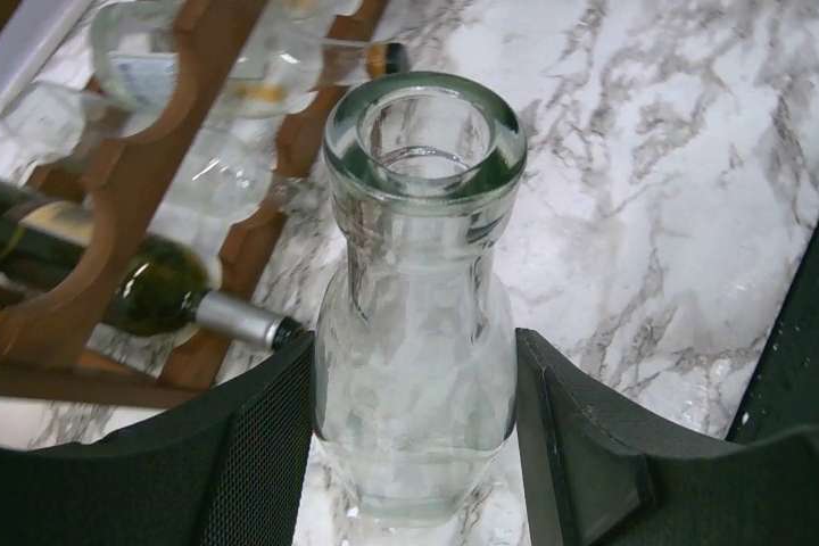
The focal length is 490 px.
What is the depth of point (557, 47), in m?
0.39
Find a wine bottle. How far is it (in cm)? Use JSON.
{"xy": [23, 232], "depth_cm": 33.6}
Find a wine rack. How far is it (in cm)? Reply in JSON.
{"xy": [33, 363], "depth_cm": 23.2}
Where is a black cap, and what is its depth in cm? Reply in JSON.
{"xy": [398, 48], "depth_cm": 35.3}
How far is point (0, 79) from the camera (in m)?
0.52
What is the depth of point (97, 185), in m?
0.24
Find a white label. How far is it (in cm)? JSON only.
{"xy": [147, 71], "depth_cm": 37.5}
